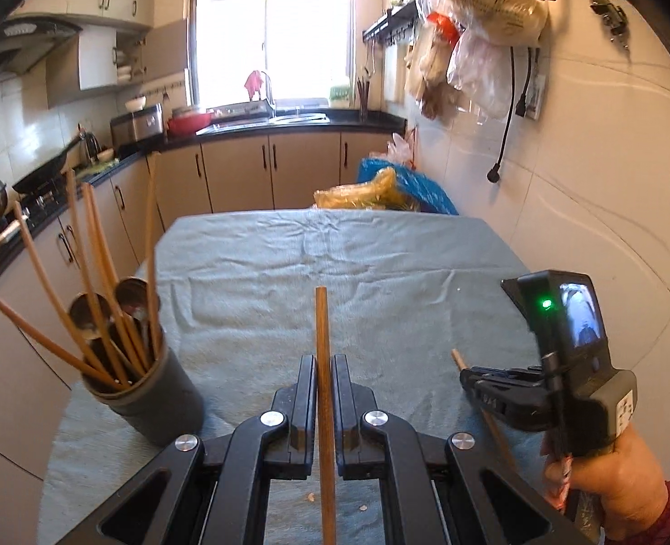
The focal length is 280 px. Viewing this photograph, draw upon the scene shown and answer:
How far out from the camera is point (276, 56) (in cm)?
148.1

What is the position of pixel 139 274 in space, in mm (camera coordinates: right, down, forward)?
(-324, -2, 381)

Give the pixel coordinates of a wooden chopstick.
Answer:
(323,323)

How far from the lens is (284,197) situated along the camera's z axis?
150.0 cm

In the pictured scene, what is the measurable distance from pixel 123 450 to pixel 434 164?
122.6 centimetres

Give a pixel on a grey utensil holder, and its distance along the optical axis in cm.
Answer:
[154,396], 15.0 cm

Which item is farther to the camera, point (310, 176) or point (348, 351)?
point (310, 176)

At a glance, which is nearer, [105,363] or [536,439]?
[105,363]

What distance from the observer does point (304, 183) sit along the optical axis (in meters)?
1.460

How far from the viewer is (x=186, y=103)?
4.951 ft

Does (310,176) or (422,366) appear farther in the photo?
(310,176)

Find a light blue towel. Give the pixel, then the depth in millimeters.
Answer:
[327,259], 430 millimeters

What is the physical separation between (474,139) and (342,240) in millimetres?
615

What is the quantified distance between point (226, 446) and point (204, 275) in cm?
36.6

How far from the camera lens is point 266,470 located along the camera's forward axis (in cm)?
6.1

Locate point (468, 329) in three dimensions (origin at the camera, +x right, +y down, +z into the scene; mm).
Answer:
(172, 70, 324)

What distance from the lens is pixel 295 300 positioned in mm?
355

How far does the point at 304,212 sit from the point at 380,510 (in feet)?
1.689

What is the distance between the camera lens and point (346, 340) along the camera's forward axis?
305 mm

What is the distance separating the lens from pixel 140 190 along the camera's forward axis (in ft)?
3.957
